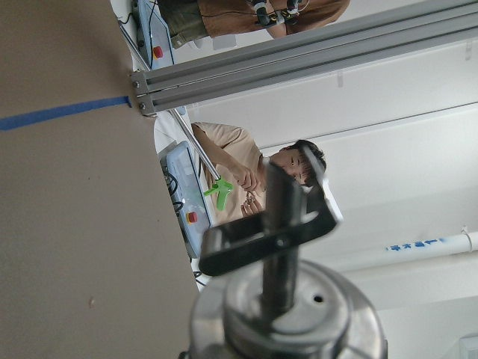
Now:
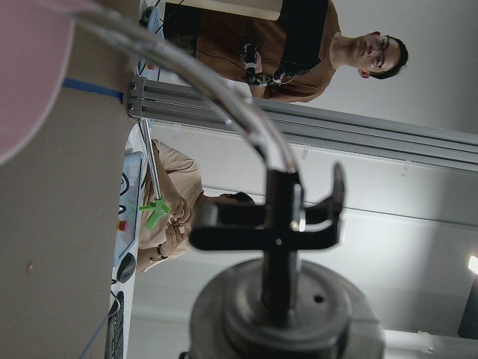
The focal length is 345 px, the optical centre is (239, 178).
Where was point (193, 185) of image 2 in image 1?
[250, 152]
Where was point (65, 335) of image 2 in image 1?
[163, 343]
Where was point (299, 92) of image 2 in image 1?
[323, 14]
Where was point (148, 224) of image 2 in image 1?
[219, 205]
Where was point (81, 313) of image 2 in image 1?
[173, 316]
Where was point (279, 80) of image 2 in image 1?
[295, 9]
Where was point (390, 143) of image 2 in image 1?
[439, 27]
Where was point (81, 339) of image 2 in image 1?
[183, 339]
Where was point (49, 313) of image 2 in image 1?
[136, 332]
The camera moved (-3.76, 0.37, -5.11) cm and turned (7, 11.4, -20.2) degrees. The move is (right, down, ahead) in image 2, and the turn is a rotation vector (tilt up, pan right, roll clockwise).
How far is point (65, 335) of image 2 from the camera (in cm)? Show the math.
In image 1: (163, 343)
Lens distortion: small
Corrected for the turn = (163, 343) rotated by (-7, -11.4, 20.2) degrees = (9, 359)
Disparity in x = 9 - 65 = -56 px
Pixels from centre = 9 - 239 = -230 px
Depth = (focal length · move right - pixels from centre · move ahead) / disparity = (345 · (-3.76) - (-230) · (-5.11)) / (-56) = (-1297.2 - 1175.3) / (-56) = -2472.5 / (-56) = 44.2 cm
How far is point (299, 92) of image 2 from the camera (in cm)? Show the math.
In image 1: (323, 14)
Lens distortion: small
Corrected for the turn = (323, 14) rotated by (-7, -11.4, 20.2) degrees = (292, 92)
Disparity in x = 292 - 299 = -7 px, too small to triangulate
Depth ≈ 167.8 cm
